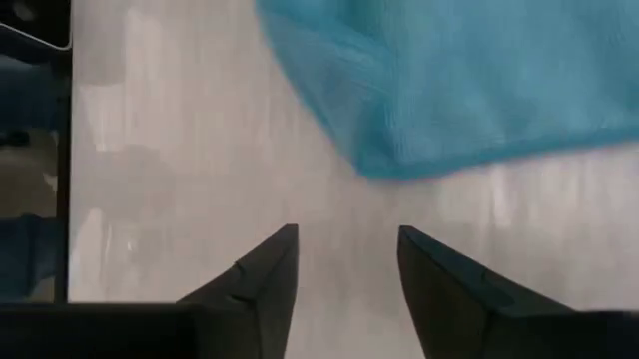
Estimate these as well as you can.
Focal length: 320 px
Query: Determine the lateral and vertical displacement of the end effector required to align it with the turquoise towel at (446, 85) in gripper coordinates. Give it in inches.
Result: Right: 1.7 inches / up: 1.8 inches.
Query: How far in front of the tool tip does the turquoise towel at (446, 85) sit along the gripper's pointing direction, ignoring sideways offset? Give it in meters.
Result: Roughly 0.045 meters.
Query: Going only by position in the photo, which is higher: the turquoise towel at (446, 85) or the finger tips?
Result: The turquoise towel at (446, 85).
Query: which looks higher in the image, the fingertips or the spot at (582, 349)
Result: The fingertips.
